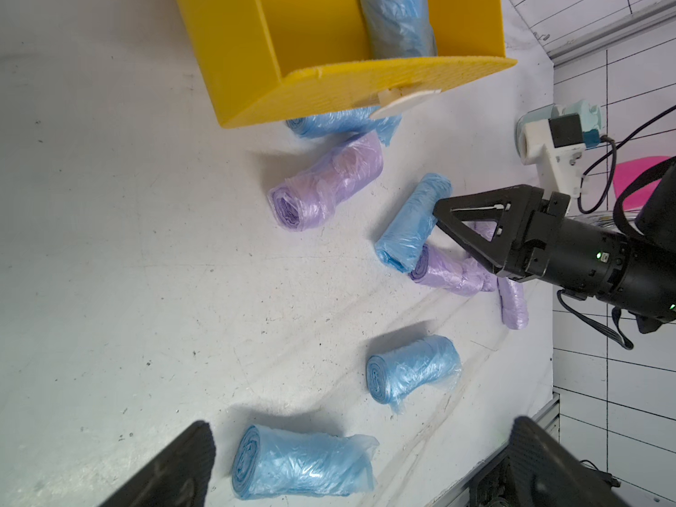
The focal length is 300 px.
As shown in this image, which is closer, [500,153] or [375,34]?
[375,34]

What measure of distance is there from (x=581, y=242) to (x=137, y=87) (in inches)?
12.93

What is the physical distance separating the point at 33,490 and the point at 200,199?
160mm

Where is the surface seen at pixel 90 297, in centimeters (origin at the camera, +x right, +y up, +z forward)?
(-13.1, -2.2, 16.9)

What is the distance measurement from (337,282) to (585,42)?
756mm

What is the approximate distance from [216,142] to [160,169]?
3.9 cm

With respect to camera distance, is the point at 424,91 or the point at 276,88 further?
the point at 424,91

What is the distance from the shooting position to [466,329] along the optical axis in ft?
1.356

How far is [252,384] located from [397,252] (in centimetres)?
15.9

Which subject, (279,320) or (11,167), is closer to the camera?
(11,167)

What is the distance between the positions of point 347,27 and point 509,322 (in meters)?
0.449

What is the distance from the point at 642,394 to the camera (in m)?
0.545

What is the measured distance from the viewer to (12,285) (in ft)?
0.497

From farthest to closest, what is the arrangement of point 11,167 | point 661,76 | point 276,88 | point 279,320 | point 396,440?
point 661,76 → point 396,440 → point 279,320 → point 11,167 → point 276,88

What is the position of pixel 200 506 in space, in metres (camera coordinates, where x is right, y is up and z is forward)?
(-0.039, -0.068, 0.089)

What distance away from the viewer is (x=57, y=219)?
0.161 meters

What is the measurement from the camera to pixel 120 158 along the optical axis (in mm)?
177

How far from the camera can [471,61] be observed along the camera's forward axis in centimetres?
15.2

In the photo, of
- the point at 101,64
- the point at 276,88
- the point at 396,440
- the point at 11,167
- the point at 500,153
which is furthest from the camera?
the point at 500,153

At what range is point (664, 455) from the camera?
0.518 m

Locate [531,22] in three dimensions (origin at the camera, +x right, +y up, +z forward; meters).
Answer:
(0.384, 0.430, 0.592)

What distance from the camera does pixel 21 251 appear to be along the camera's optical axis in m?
0.153

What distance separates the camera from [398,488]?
322 millimetres
